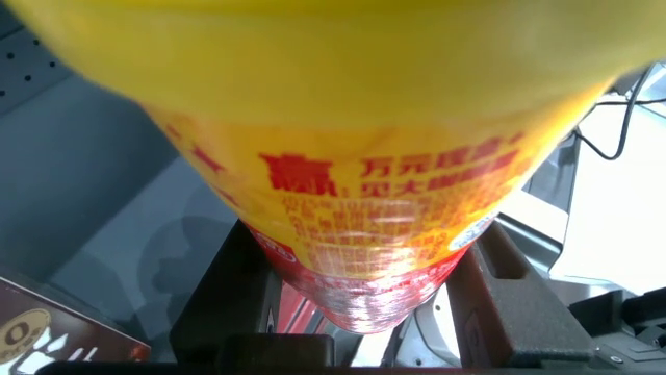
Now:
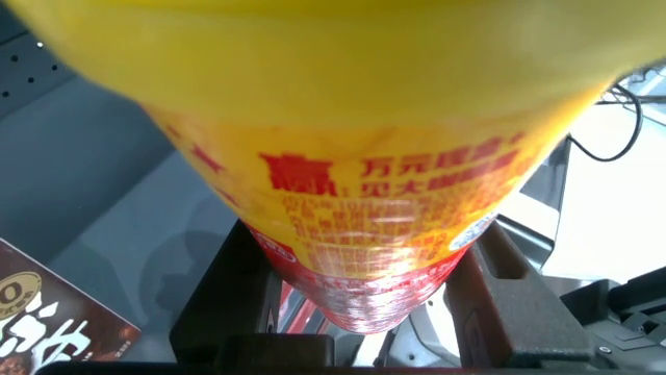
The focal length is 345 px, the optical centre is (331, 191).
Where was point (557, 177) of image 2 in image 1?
[564, 177]
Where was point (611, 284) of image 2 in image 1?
[625, 295]
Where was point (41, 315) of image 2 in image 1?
[49, 349]
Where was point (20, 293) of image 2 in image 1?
[27, 331]
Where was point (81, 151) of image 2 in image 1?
[82, 154]
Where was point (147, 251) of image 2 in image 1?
[153, 261]
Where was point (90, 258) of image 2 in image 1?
[94, 269]
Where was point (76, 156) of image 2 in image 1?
[77, 160]
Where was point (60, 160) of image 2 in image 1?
[61, 164]
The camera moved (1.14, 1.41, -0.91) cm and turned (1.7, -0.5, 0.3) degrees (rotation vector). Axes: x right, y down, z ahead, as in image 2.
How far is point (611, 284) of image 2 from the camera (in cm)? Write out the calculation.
Same point in image 1: (625, 295)
Lens distortion: small
Without the rotation = (625, 295) rotated by (-1.7, 0.5, -0.3) degrees = (634, 306)
Parallax in x = 634 − 611 = 23 px
Pixels from centre = 634 − 331 = 303 px
Depth = (focal length × move right − pixels from centre × move ahead) ÷ parallax = (345 × 1.14 − 303 × (-0.91)) ÷ 23 = (393.3 − (-275.73)) ÷ 23 = 669.03 ÷ 23 = 29.1 cm
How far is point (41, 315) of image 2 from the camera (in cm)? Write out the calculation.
Same point in image 1: (49, 349)
Lens distortion: small
Without the rotation = (49, 349) rotated by (-1.7, 0.5, -0.3) degrees = (51, 362)
Parallax in y = 362 − 315 = 47 px
Pixels from centre = 362 − 191 = 171 px
Depth = (focal length × move down − pixels from centre × move ahead) ÷ parallax = (345 × 1.41 − 171 × (-0.91)) ÷ 47 = (486.45 − (-155.61)) ÷ 47 = 642.06 ÷ 47 = 13.7 cm
